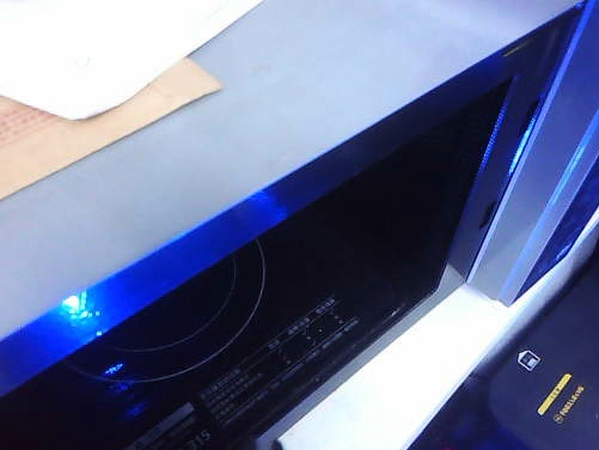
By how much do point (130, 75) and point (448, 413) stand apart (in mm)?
628

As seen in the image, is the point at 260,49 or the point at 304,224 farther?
the point at 304,224

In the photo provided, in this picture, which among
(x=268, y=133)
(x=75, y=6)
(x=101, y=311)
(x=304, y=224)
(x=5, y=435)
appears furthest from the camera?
(x=304, y=224)

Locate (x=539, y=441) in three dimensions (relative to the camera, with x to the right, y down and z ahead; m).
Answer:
(0.268, 0.241, 0.599)

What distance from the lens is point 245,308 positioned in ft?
1.238

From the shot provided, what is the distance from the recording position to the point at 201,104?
175 mm

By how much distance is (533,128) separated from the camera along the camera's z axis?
0.297m

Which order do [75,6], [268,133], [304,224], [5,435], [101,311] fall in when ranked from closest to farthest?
1. [101,311]
2. [268,133]
3. [75,6]
4. [5,435]
5. [304,224]

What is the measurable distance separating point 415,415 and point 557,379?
0.359 metres

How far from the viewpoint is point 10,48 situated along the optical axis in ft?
0.613

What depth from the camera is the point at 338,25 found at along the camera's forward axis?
0.674 ft

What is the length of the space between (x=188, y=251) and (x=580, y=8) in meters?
0.199

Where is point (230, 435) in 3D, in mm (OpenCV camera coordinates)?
(-41, 125, 325)

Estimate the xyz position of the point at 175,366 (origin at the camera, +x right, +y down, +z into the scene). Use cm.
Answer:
(-8.0, 9.1, 35.1)

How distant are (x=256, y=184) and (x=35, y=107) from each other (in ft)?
0.241

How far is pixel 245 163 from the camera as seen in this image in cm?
16.0

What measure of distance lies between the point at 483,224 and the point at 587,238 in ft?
1.519

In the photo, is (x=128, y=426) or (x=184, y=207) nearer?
(x=184, y=207)

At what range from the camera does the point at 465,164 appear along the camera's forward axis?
0.952 ft

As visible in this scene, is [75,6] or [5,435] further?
[5,435]

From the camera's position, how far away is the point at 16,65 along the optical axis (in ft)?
0.594

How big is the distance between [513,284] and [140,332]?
0.869 ft

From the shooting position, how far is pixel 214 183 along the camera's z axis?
154 millimetres
